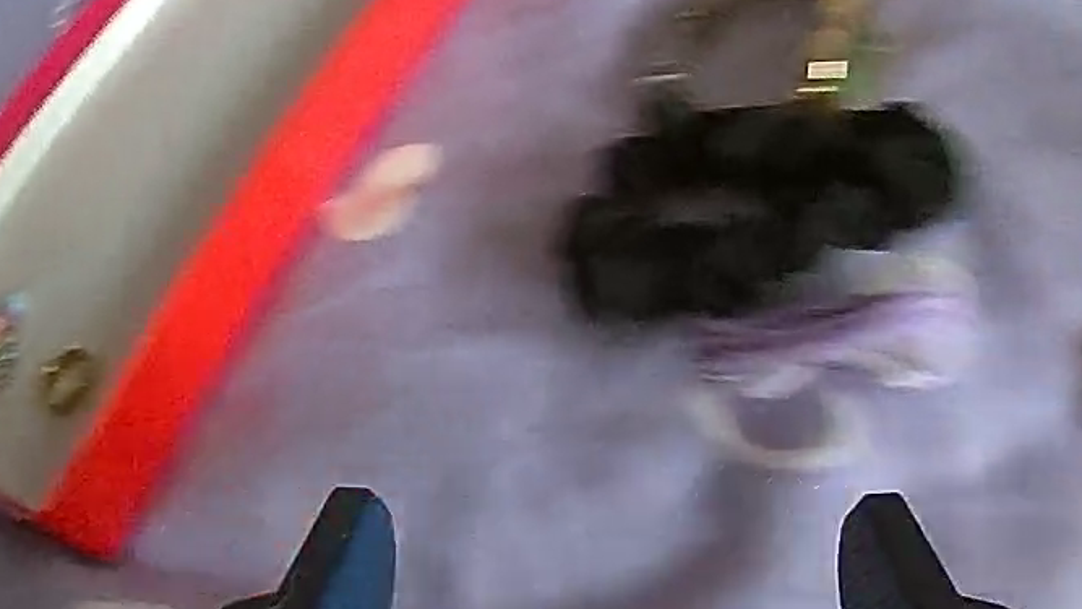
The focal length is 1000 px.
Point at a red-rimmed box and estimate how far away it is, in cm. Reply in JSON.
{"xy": [140, 197], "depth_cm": 34.0}
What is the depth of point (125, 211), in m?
0.34
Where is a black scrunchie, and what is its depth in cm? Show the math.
Pixel: (725, 203)
Edge pixels: (564, 224), (957, 192)
Size in pixels = √((957 - 564)² + (224 - 192)²) = 394 px
Real size ≈ 8.3 cm
Depth = focal length × real size / size in pixels = 1000 × 8.3 / 394 = 21.1 cm
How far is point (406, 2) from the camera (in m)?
0.31
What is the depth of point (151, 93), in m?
0.39
